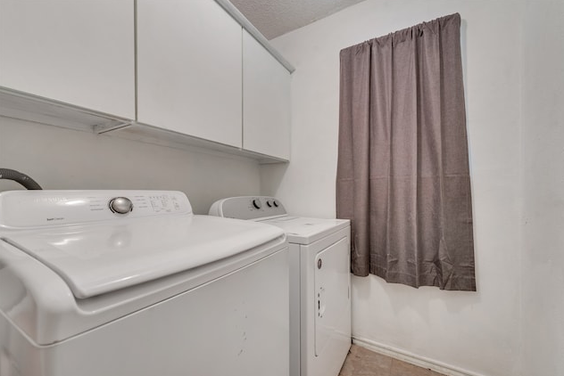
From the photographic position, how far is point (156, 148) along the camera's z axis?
1281mm

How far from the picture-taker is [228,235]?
63 centimetres

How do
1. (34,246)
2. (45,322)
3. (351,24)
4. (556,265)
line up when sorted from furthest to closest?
(351,24) > (556,265) > (34,246) > (45,322)

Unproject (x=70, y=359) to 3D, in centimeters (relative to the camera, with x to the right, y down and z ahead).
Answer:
(-28, 23, 29)

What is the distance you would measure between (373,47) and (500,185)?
1198mm

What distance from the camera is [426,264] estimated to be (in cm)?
138

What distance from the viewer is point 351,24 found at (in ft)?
5.56

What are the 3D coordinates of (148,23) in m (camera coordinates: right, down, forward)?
(-0.55, -0.68, 0.89)

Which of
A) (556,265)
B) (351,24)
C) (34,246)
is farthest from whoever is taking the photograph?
(351,24)

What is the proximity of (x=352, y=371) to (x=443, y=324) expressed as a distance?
0.66 m

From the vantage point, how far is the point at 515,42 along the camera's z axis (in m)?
1.21

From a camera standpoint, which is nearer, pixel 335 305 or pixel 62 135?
pixel 62 135

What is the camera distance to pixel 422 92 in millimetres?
1404

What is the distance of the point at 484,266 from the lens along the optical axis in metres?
1.29

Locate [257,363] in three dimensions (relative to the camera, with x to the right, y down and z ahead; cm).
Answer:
(-7, 51, 63)

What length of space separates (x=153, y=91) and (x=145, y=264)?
0.81m

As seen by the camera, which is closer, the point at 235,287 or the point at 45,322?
the point at 45,322

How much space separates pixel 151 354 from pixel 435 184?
61.9 inches

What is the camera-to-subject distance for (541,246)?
97 centimetres

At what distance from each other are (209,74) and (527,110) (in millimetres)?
1687

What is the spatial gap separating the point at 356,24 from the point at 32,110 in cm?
198

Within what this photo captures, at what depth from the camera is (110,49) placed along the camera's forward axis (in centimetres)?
79
